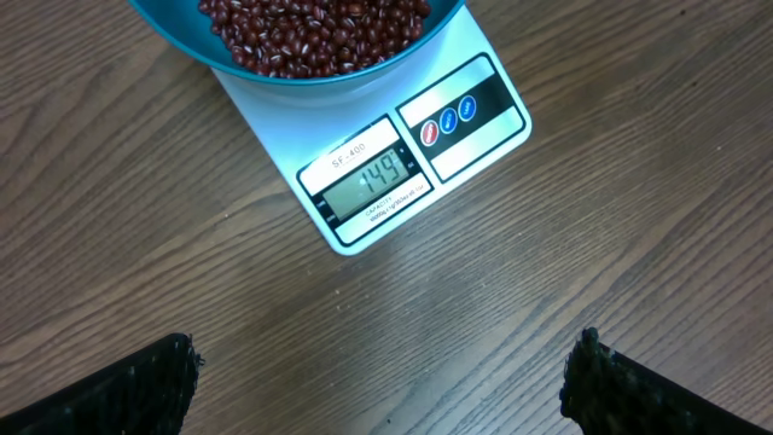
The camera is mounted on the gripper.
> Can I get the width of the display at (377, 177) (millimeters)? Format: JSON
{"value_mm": 20}
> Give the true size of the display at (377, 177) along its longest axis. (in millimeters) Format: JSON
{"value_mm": 52}
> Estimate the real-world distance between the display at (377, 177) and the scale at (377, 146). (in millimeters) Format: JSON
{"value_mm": 19}
